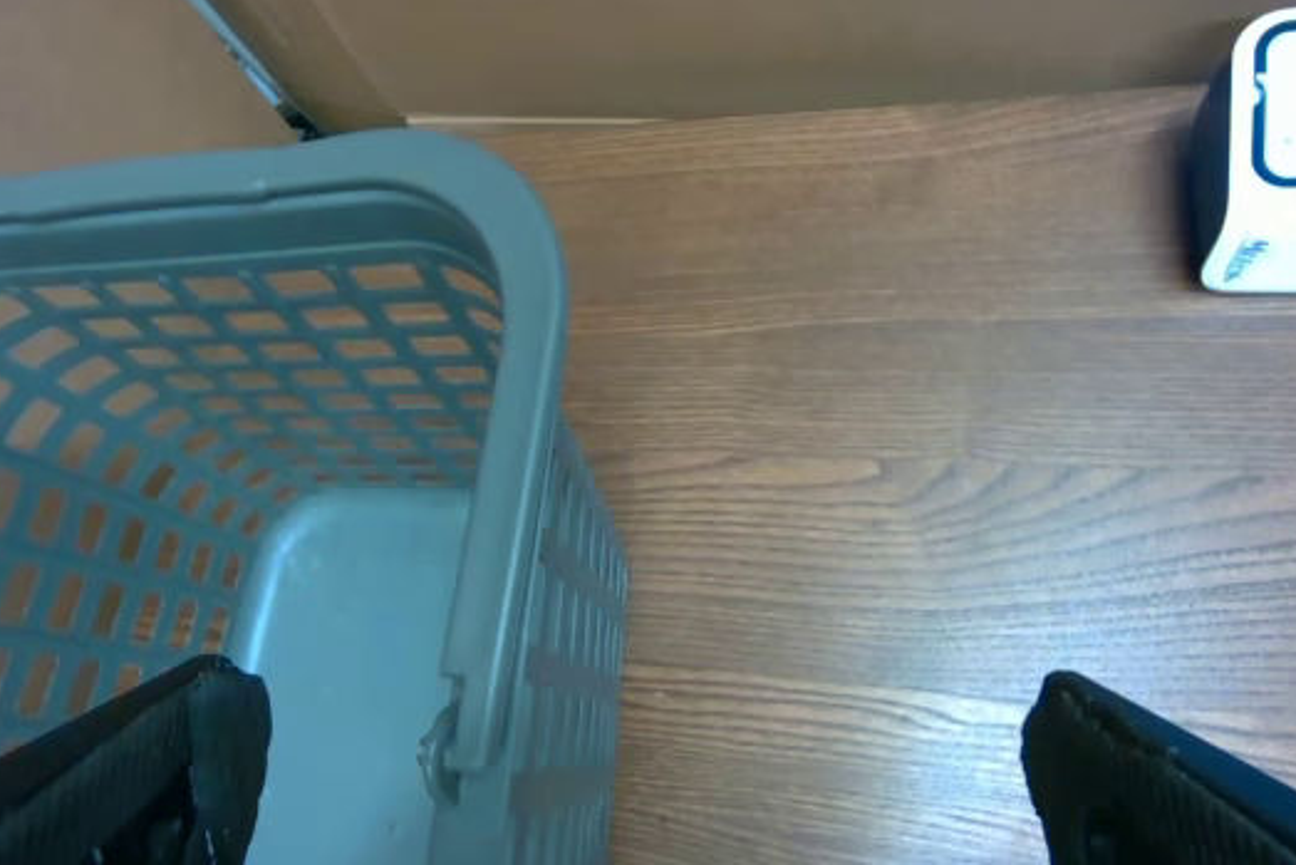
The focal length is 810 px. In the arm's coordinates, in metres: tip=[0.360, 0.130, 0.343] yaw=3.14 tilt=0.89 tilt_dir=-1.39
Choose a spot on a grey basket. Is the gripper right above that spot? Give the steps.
Grey basket: pixel (197, 355)
Spot straight below the gripper: (780, 762)
Error right in the picture: about -0.230 m
Error up in the picture: about 0.158 m
Picture right, in the arm's axes = (cos(yaw), sin(yaw)) = (cos(3.14), sin(3.14)) = (-1.000, 0.002)
Picture up, in the arm's axes = (-sin(yaw), cos(yaw)) = (-0.002, -1.000)
Move = error right * picture right + error up * picture up = -0.230 * (-1.000, 0.002) + 0.158 * (-0.002, -1.000) = (0.230, -0.158) m
New position = tip + move = (0.360, 0.130) + (0.230, -0.158) = (0.590, -0.028) m
Length of the move = sqrt(0.230^2 + (-0.158)^2) = 0.279 m
Lined up (within 0.02 m)? 0.279 >= 0.02, so no
